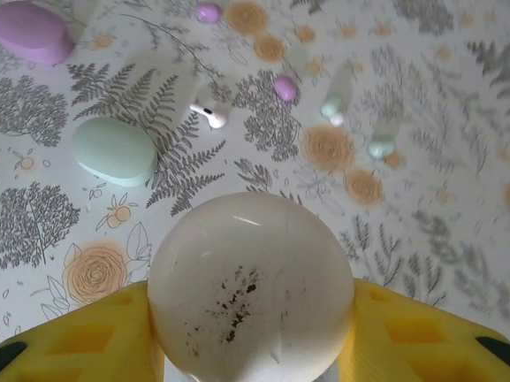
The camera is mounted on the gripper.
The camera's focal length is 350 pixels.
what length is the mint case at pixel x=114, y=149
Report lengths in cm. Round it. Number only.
6
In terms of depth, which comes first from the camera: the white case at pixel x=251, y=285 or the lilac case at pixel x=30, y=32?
white case
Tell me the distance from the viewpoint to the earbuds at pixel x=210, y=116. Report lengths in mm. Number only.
266
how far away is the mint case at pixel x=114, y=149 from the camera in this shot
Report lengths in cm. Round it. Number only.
24
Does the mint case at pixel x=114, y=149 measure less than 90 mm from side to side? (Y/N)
Y
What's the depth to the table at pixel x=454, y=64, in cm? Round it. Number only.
33
